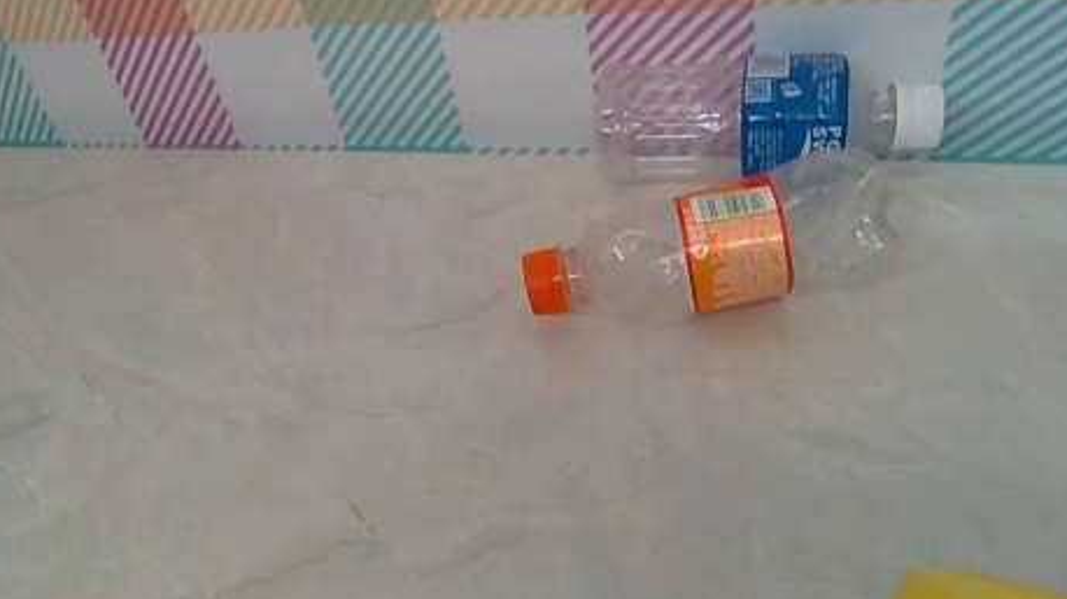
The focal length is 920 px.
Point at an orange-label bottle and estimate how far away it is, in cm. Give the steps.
Location: (735, 229)
Edge pixels: (727, 186), (746, 301)
Size in pixels = sqrt((746 - 727)**2 + (301 - 186)**2) = 117 px
Physical size ~ 4.9 cm
Distance = focal length * physical size / size in pixels = 920 * 4.9 / 117 = 38.5 cm
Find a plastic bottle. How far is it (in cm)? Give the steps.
Location: (802, 227)
Edge pixels: (526, 278), (883, 209)
Size in pixels = sqrt((883 - 526)**2 + (278 - 209)**2) = 364 px
Physical size ~ 14.9 cm
Distance = focal length * physical size / size in pixels = 920 * 14.9 / 364 = 37.7 cm
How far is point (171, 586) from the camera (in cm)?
38.0
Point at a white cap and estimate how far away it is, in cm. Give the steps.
Location: (921, 101)
Edge pixels: (919, 85), (919, 152)
Size in pixels = 152 - 85 = 67 px
Physical size ~ 3.2 cm
Distance = focal length * physical size / size in pixels = 920 * 3.2 / 67 = 43.9 cm
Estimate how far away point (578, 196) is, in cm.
50.5
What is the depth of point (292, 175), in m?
0.594
